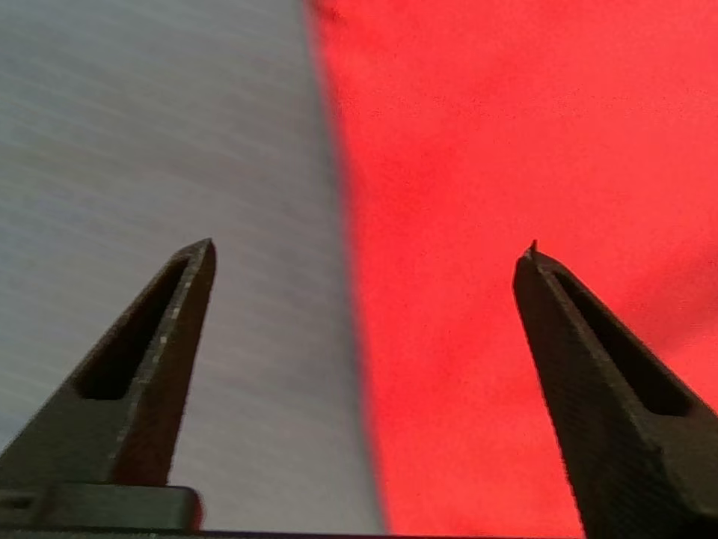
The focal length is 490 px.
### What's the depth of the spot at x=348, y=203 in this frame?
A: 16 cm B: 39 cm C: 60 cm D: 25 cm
A

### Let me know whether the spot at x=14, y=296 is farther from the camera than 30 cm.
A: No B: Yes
A

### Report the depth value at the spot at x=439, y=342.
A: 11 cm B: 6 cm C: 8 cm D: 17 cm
D

